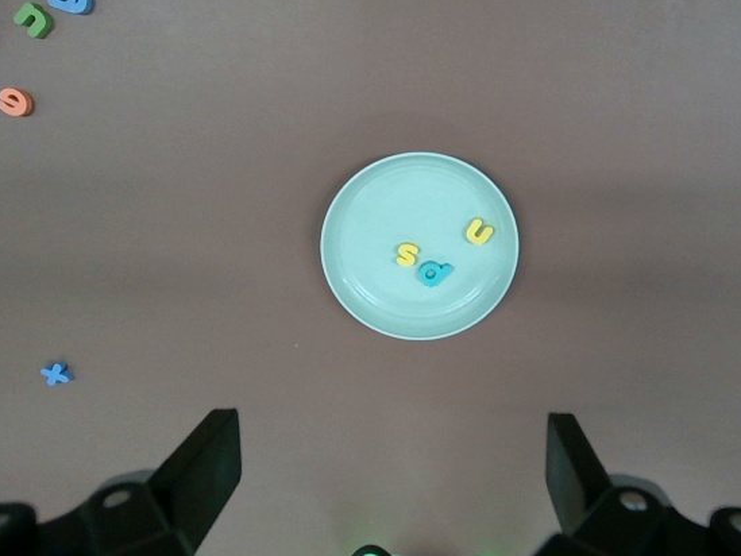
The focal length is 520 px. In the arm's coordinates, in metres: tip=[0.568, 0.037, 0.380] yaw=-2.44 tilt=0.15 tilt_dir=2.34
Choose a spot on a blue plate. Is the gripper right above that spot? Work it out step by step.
Blue plate: pixel (421, 199)
Spot straight below the gripper: (414, 195)
Error right in the image ≈ 0.007 m
Error up in the image ≈ -0.004 m
Image right, in the arm's axes = (cos(yaw), sin(yaw)) = (cos(-2.44), sin(-2.44)) = (-0.764, -0.645)
Image up, in the arm's axes = (-sin(yaw), cos(yaw)) = (0.645, -0.764)
Move = error right × image right + error up × image up = 0.007 × (-0.764, -0.645) + (-0.004) × (0.645, -0.764) = (-0.008, -0.001) m
New position = tip + move = (0.568, 0.037) + (-0.008, -0.001) = (0.560, 0.036) m
Distance to move = √((-0.008)² + (-0.001)²) = 0.008 m
Lined up (within 0.02 m)? 0.008 < 0.02, so yes
